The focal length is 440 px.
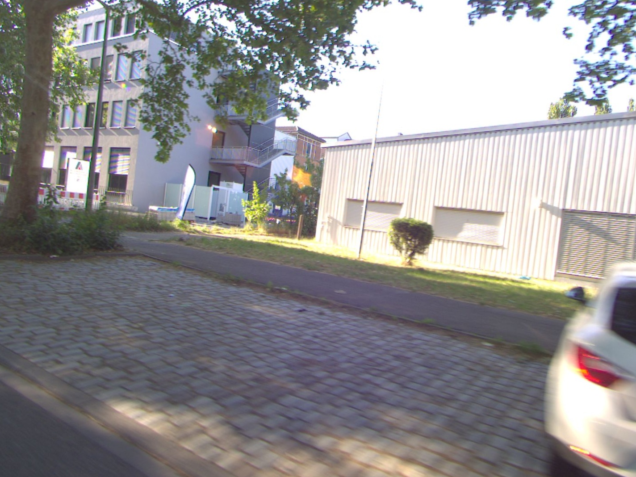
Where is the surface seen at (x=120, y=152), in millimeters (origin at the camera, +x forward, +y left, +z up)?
(32952, 13880, 5895)

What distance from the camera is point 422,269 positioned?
13.4 metres

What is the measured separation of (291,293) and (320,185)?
1971cm

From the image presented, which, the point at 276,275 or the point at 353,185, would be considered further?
the point at 353,185

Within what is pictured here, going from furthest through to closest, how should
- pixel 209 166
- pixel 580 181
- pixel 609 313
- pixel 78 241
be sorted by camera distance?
pixel 209 166 → pixel 580 181 → pixel 78 241 → pixel 609 313

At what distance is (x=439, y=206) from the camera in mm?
18255

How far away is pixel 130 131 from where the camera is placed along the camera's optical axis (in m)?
32.0

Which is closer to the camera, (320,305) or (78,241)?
(320,305)

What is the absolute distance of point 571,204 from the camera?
49.8 feet

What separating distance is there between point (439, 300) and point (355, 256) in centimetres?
750

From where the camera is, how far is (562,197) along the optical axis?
50.3 ft

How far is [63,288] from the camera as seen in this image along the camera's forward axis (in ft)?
23.5

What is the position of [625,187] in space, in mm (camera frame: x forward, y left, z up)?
(14156, -10555, 1703)

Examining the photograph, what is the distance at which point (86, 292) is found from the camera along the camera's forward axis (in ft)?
23.0

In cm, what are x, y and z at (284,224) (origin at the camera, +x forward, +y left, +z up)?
(2752, 197, 83)

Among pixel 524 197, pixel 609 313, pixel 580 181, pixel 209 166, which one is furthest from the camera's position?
pixel 209 166

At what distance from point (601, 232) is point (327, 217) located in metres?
11.8

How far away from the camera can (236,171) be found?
126 ft

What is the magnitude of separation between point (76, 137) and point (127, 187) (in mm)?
8166

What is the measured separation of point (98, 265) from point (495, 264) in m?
13.6

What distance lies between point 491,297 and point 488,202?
858 centimetres

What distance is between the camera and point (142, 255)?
10.8 m

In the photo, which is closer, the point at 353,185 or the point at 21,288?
the point at 21,288
